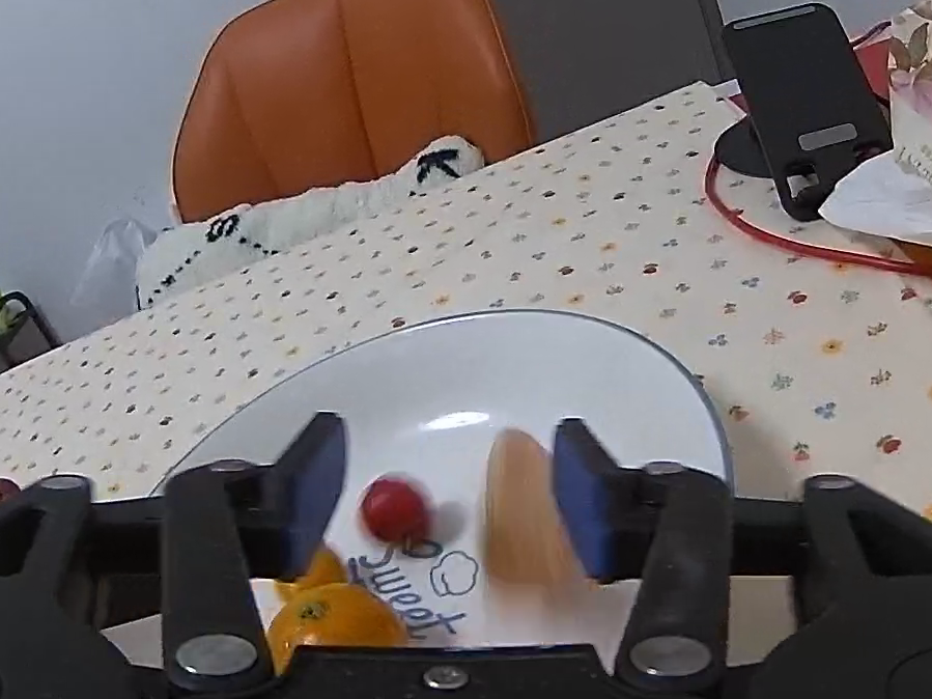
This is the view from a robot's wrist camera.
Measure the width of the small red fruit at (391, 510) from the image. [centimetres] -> 2.2 cm
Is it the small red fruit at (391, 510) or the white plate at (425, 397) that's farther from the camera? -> the white plate
